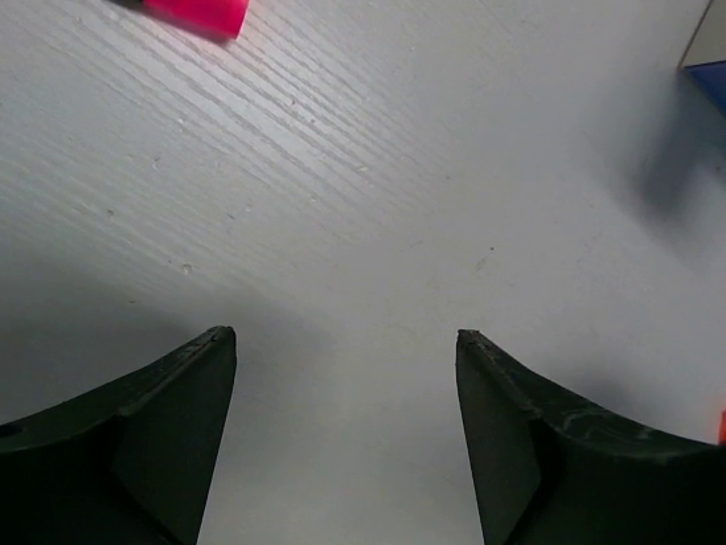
> When you look at this picture and think about how far things are from the camera, which would you say is nearer, pixel x=121, y=64 or pixel x=437, y=322?
[A] pixel x=437, y=322
[B] pixel x=121, y=64
[B]
> Measure the straight-line distance from pixel x=308, y=361 to pixel x=437, y=322.
[A] 32.6 cm
[B] 11.6 cm
[C] 6.9 cm
[D] 19.4 cm
[C]
> Depth-wise, how much farther is pixel x=686, y=93 than pixel x=308, y=361?
[A] 3.7 cm
[B] 2.1 cm
[C] 11.9 cm
[D] 6.7 cm
[D]
